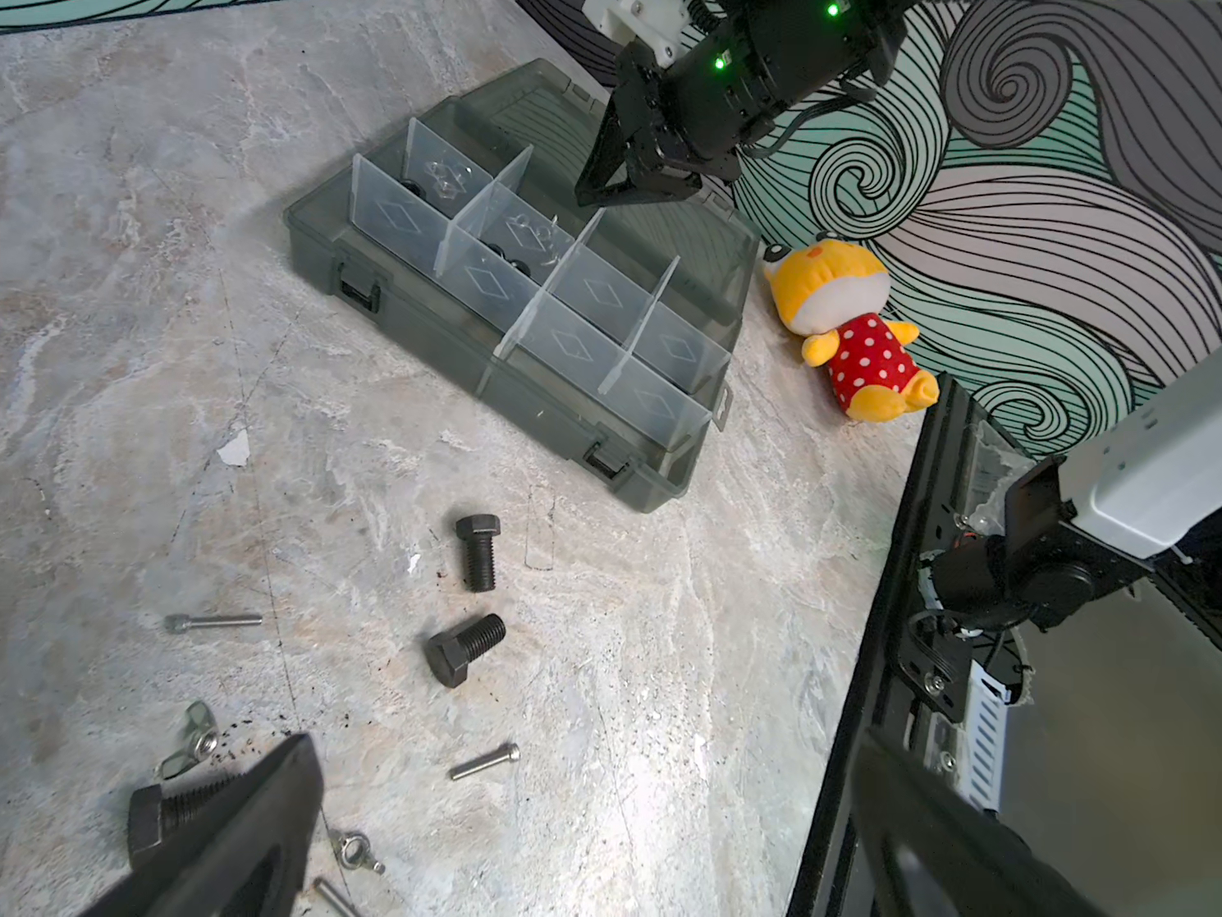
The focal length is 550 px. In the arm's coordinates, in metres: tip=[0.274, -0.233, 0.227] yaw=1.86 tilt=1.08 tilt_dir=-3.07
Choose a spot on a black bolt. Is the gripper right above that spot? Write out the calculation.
Black bolt: at (453, 648)
Going straight down, the gripper lands at: (414, 785)
Offset right in the image ≈ 0.006 m
Offset up in the image ≈ 0.057 m
Image right, in the arm's axes = (cos(yaw), sin(yaw)) = (cos(1.86), sin(1.86)) = (-0.285, 0.958)
Image up, in the arm's axes = (-sin(yaw), cos(yaw)) = (-0.958, -0.285)
Move = offset right × image right + offset up × image up = 0.006 × (-0.285, 0.958) + 0.057 × (-0.958, -0.285) = (-0.056, -0.010) m
New position = tip + move = (0.274, -0.233) + (-0.056, -0.010) = (0.218, -0.243) m
Distance to move = √((-0.056)² + (-0.010)²) = 0.057 m
Lined up (within 0.02 m)? 0.057 ≥ 0.02, so no
